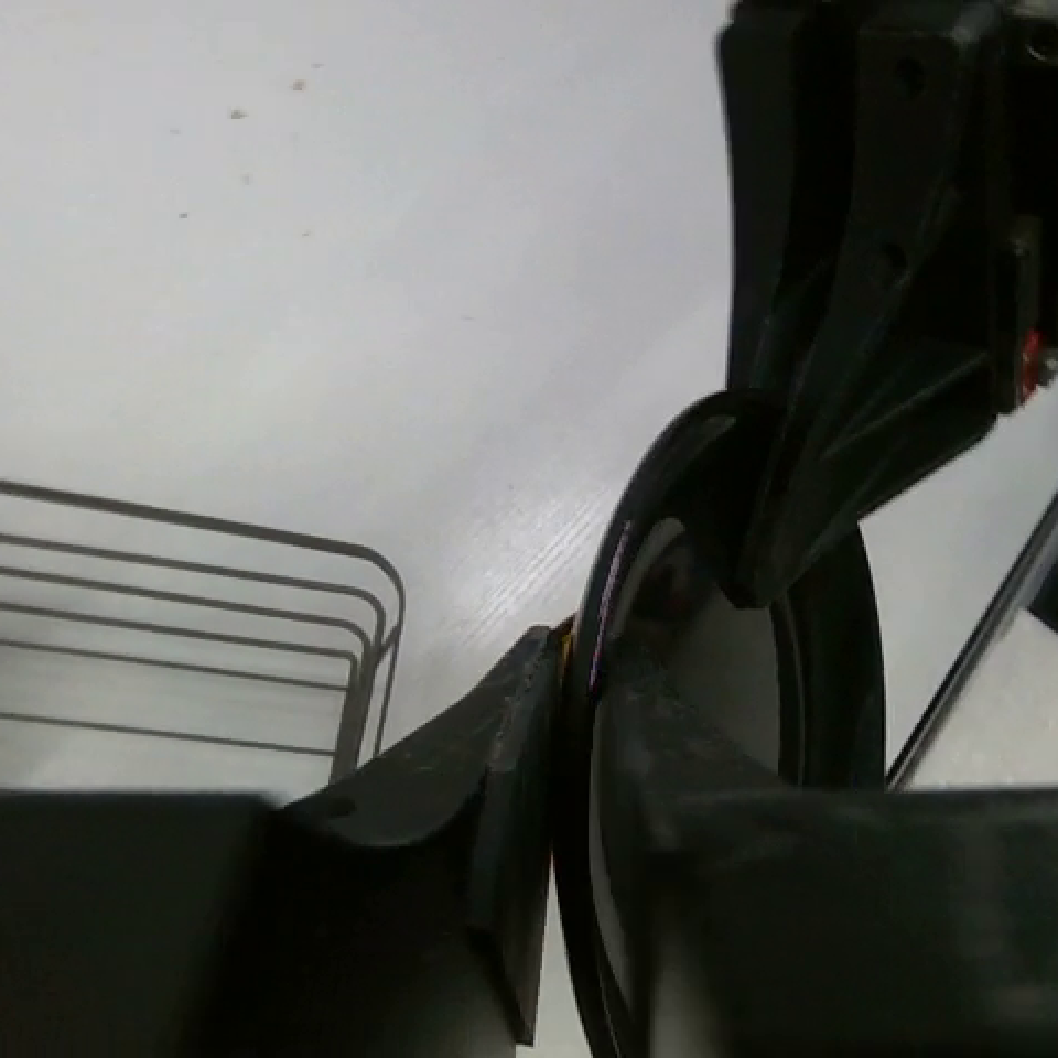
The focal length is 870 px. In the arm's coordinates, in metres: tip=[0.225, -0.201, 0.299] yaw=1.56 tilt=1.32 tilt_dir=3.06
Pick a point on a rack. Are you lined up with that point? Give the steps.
Rack: at (170, 616)
Spot straight below the gripper: (583, 634)
Offset right in the picture ≈ -0.146 m
Offset up in the picture ≈ 0.088 m
Picture right, in the arm's axes = (cos(yaw), sin(yaw)) = (cos(1.56), sin(1.56)) = (0.011, 1.000)
Picture up, in the arm's axes = (-sin(yaw), cos(yaw)) = (-1.000, 0.011)
Move = offset right × picture right + offset up × picture up = -0.146 × (0.011, 1.000) + 0.088 × (-1.000, 0.011) = (-0.090, -0.145) m
Goal = tip + move = (0.225, -0.201) + (-0.090, -0.145) = (0.135, -0.346) m
Length of the move = √((-0.090)² + (-0.145)²) = 0.171 m
Lined up (within 0.02 m)? 0.171 ≥ 0.02, so no
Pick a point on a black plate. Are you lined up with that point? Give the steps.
Black plate: at (832, 640)
Spot straight below the gripper: (583, 634)
Offset right in the picture ≈ 0.087 m
Offset up in the picture ≈ 0.028 m
Picture right, in the arm's axes = (cos(yaw), sin(yaw)) = (cos(1.56), sin(1.56)) = (0.011, 1.000)
Picture up, in the arm's axes = (-sin(yaw), cos(yaw)) = (-1.000, 0.011)
Move = offset right × picture right + offset up × picture up = 0.087 × (0.011, 1.000) + 0.028 × (-1.000, 0.011) = (-0.027, 0.087) m
Goal = tip + move = (0.225, -0.201) + (-0.027, 0.087) = (0.198, -0.114) m
Length of the move = √((-0.027)² + 0.087²) = 0.091 m
Lined up (within 0.02 m)? 0.091 ≥ 0.02, so no
